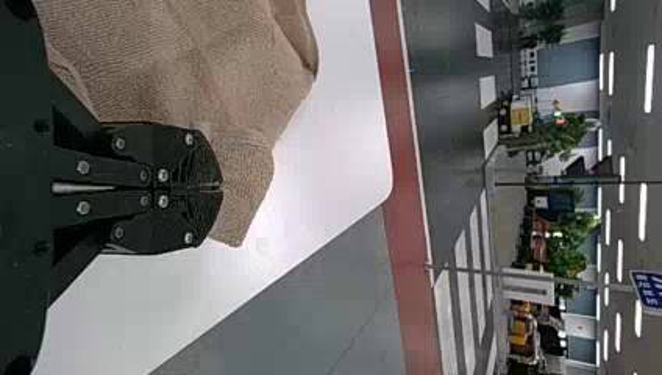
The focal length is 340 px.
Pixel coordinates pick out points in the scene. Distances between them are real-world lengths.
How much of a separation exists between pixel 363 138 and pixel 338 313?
5.247ft

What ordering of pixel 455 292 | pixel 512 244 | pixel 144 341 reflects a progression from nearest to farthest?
pixel 144 341 < pixel 455 292 < pixel 512 244

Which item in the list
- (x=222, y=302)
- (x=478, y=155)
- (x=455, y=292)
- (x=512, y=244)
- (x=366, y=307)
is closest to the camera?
(x=222, y=302)

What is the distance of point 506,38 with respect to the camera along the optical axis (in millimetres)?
9819

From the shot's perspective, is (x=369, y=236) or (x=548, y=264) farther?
(x=548, y=264)

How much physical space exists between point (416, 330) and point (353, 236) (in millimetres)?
1491

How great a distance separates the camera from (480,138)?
5.967 metres

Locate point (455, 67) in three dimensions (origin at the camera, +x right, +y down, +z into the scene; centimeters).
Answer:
(160.6, -159.4, 455.7)

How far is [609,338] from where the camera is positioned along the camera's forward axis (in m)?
10.967

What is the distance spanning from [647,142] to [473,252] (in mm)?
4685

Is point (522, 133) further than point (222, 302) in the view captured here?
Yes

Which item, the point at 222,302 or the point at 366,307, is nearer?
the point at 222,302

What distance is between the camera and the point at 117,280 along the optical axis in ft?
0.767

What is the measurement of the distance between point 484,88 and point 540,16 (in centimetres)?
880.1

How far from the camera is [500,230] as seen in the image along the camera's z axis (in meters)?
7.305

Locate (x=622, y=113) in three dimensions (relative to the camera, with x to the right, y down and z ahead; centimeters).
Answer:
(746.9, -190.2, 877.0)

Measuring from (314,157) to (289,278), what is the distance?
1.253m

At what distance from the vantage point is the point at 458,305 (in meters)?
4.301

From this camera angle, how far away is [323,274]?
1.797m

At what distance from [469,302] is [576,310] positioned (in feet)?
42.807

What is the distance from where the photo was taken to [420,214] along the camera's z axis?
10.549 ft

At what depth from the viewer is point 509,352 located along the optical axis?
7371mm

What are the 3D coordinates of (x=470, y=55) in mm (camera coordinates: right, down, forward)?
(2190, -2125, 5486)
